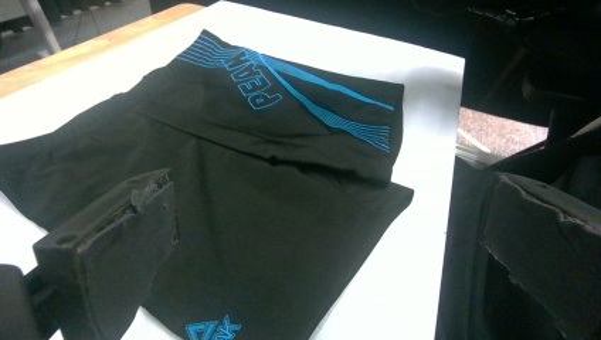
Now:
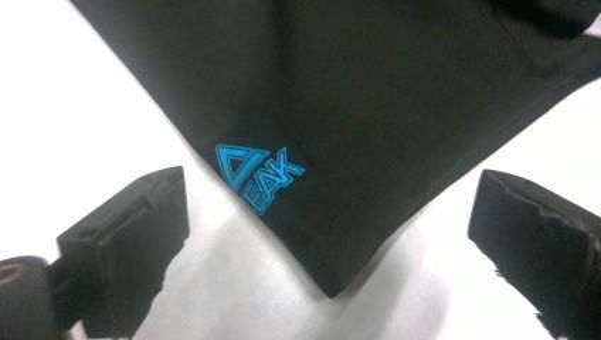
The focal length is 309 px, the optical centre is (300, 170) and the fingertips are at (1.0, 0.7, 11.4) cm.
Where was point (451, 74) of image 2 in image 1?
[321, 231]
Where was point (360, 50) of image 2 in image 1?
[263, 234]
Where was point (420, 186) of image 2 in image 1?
[312, 313]
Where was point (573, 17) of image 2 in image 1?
[380, 178]
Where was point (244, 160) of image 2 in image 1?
[204, 331]
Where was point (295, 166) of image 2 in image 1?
[235, 325]
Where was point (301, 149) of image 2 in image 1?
[237, 312]
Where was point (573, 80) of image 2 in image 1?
[390, 214]
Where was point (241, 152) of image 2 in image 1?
[202, 325]
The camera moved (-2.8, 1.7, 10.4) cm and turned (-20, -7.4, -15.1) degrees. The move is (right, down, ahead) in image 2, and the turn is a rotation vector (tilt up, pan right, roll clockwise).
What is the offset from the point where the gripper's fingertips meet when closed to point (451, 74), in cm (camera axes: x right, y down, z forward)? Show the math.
Same point in image 1: (321, 231)
Lens distortion: small
Corrected for the turn = (321, 231) rotated by (20, 7.4, 15.1) degrees = (359, 132)
Disparity in x = 359 − 451 = -92 px
Pixels from centre = 359 − 300 = 59 px
Depth = (focal length × move right − pixels from centre × move ahead) ÷ disparity = (309 × (-2.8) − 59 × 10.4) ÷ (-92) = (-865.2 − 613.6) ÷ (-92) = -1478.8 ÷ (-92) = 16.1 cm
Right of the camera = (x − centre x) × depth ÷ focal length = (451 − 300) × 16.1 ÷ 309 = 7.9 cm
Down from the camera = (y − centre y) × depth ÷ focal length = (74 − 170) × 16.1 ÷ 309 = -5.0 cm
From the fingertips = (right, down, depth) − fingertips = (7.9, -5.0, 16.1) − (1.0, 0.7, 11.4) = (6.9, -5.7, 4.7) cm
Would closing now pinch that exact spot? no
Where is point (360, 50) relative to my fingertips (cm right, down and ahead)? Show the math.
Same point in image 1: (263, 234)
Lens distortion: small
Corrected for the turn = (263, 234) rotated by (20, 7.4, 15.1) degrees = (302, 119)
Disparity in y = 119 − 50 = 69 px
Pixels from centre = 119 − 170 = -51 px
Depth = (focal length × move down − pixels from centre × move ahead) ÷ disparity = (309 × 1.7 − (-51) × 10.4) ÷ 69 = (525.3 − (-530.4)) ÷ 69 = 1055.7 ÷ 69 = 15.3 cm
Right of the camera = (x − centre x) × depth ÷ focal length = (360 − 300) × 15.3 ÷ 309 = 3.0 cm
Down from the camera = (y − centre y) × depth ÷ focal length = (50 − 170) × 15.3 ÷ 309 = -5.9 cm
From the fingertips = (right, down, depth) − fingertips = (3.0, -5.9, 15.3) − (1.0, 0.7, 11.4) = (2.0, -6.6, 3.9) cm
Would closing now pinch that exact spot? no
